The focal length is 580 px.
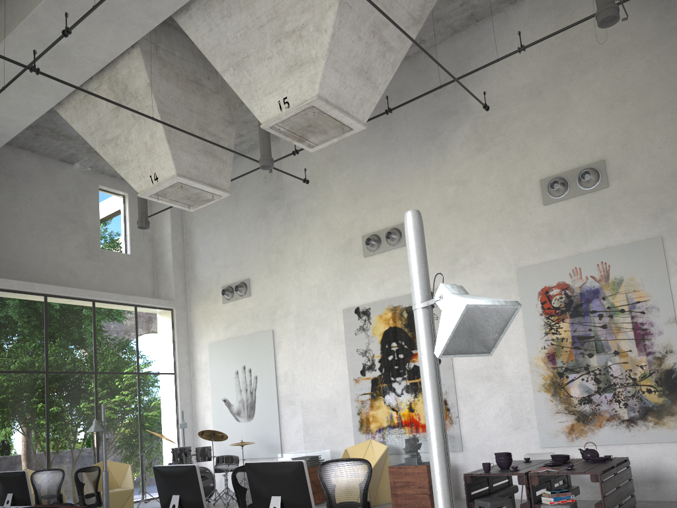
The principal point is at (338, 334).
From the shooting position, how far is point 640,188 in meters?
8.88

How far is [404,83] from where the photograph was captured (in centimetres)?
1160

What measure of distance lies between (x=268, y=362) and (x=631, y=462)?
8.16 meters

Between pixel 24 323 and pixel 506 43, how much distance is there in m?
27.6

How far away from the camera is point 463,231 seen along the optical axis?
10623 mm

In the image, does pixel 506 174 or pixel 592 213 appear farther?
pixel 506 174

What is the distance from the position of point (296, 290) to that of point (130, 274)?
211 inches

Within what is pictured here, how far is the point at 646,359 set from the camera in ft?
28.4

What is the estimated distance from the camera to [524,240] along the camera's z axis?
9.93 meters

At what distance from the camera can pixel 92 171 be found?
15194 mm

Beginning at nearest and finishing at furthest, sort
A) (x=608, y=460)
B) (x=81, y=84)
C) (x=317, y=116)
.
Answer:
(x=608, y=460) < (x=317, y=116) < (x=81, y=84)

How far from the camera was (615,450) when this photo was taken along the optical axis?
8860 millimetres

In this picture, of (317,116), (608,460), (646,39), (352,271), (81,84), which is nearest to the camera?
(608,460)

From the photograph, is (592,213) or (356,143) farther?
(356,143)

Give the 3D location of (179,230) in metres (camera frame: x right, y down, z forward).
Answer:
(-4.43, -2.91, 16.19)

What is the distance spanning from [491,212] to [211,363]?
327 inches

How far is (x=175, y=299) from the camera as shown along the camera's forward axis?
1569cm

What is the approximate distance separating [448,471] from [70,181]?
15.5 metres

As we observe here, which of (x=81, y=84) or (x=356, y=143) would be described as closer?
(x=81, y=84)

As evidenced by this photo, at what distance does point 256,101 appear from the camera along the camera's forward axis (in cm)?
853

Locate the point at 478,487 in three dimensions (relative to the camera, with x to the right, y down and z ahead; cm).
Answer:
(178, 194, 739)

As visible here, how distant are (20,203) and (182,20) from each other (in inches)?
278

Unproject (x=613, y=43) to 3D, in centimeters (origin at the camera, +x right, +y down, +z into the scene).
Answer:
(438, -463, 924)
